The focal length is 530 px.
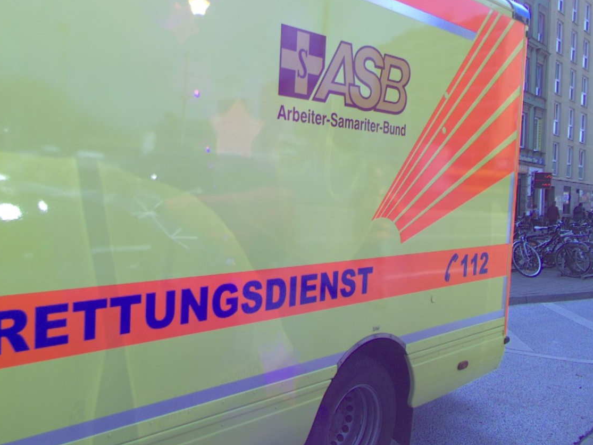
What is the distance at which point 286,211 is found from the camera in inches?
86.7

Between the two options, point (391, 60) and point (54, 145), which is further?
point (391, 60)

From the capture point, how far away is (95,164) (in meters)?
1.59

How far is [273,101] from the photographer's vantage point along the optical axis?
1.87 metres

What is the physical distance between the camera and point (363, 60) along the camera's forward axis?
235 centimetres

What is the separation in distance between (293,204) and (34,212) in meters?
0.99

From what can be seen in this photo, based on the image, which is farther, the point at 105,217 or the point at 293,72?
the point at 293,72

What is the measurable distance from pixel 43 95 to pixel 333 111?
1244mm

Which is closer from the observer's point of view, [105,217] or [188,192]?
[105,217]

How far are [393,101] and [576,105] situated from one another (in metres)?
44.5

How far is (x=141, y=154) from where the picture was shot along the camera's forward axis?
1.45 m

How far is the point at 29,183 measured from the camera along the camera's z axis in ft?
4.71

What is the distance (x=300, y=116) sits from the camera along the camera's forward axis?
6.91ft

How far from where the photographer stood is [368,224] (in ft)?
8.55

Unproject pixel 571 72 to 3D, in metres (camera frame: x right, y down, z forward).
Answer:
(19.11, -10.25, 40.31)

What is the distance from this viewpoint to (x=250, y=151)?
2.05m

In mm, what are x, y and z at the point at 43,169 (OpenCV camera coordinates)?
(-648, -130, 1270)

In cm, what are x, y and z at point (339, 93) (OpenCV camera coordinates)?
(17, -52, 225)

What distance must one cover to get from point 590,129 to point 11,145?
49.1 metres

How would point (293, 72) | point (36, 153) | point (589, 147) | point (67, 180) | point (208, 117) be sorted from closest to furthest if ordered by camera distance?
1. point (67, 180)
2. point (36, 153)
3. point (208, 117)
4. point (293, 72)
5. point (589, 147)

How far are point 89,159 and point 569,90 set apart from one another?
44400 mm

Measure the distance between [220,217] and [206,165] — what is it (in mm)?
380

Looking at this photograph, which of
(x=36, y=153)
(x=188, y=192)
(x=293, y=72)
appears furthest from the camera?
(x=293, y=72)
